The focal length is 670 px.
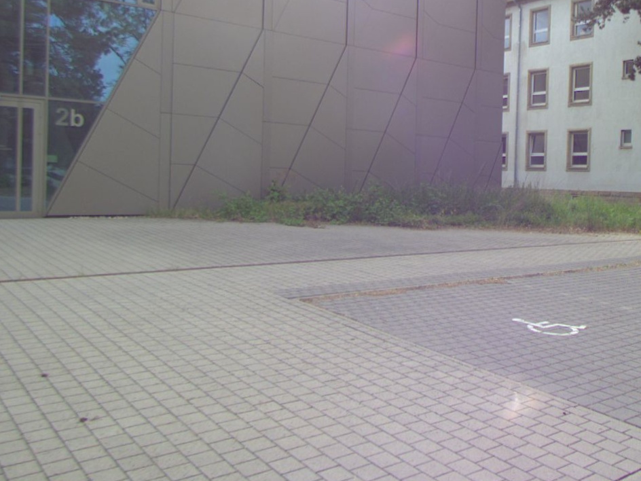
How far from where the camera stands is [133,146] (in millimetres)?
16944

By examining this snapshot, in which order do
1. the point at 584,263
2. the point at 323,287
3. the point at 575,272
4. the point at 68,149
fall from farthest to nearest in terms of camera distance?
the point at 68,149 → the point at 584,263 → the point at 575,272 → the point at 323,287

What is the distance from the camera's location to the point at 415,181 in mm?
21644

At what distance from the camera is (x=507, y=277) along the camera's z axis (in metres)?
9.82

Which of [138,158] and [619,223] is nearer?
[138,158]

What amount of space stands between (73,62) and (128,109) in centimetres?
2335

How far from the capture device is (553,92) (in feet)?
117

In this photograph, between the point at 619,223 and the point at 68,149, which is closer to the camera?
the point at 68,149

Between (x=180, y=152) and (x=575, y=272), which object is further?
(x=180, y=152)

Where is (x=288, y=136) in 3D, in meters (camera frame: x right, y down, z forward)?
(-0.88, -2.80, 19.13)

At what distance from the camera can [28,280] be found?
8.72 meters

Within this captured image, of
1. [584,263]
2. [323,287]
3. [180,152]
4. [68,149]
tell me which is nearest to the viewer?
[323,287]

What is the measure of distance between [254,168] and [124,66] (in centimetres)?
404

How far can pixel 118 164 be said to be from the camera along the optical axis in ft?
55.1

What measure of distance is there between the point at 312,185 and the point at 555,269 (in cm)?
1006

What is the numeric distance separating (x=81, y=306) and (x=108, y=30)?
1370 inches

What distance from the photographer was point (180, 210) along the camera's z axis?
17.3m

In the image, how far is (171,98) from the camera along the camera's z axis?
17331mm

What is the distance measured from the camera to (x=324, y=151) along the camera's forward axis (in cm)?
1979

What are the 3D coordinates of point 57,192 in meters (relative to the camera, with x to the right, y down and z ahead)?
(-5.79, -1.08, 16.15)

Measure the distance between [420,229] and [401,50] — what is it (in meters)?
7.39

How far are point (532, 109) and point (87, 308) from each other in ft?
111

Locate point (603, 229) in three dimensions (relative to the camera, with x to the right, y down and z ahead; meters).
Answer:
(7.88, -0.26, 17.96)
